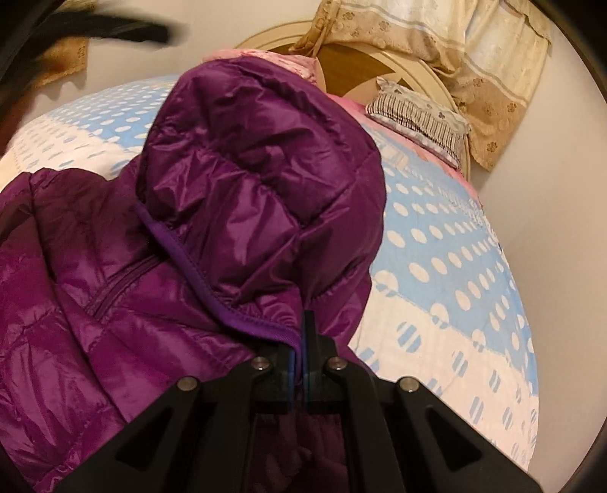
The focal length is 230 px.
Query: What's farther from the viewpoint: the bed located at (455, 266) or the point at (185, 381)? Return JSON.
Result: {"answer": "bed located at (455, 266)"}
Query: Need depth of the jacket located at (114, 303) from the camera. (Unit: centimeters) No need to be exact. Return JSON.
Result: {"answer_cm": 10}
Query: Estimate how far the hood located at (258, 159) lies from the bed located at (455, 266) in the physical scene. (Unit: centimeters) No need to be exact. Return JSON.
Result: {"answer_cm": 32}
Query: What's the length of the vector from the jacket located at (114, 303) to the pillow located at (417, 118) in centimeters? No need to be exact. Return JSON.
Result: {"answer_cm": 128}
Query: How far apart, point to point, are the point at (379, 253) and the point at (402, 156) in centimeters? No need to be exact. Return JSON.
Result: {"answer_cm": 51}
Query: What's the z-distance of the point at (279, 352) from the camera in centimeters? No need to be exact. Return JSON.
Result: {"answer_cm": 9}
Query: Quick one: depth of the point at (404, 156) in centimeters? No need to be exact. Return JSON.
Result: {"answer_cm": 60}
